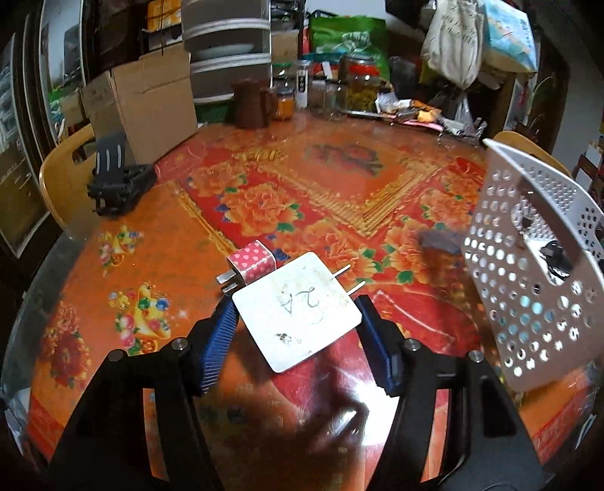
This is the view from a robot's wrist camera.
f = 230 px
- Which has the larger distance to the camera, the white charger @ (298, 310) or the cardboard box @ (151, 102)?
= cardboard box
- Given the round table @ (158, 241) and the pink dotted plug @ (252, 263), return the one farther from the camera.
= round table
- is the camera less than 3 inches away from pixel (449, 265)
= No
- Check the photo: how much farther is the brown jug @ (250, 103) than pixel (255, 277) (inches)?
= 10.7
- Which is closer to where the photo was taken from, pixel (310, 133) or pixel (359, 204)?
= pixel (359, 204)
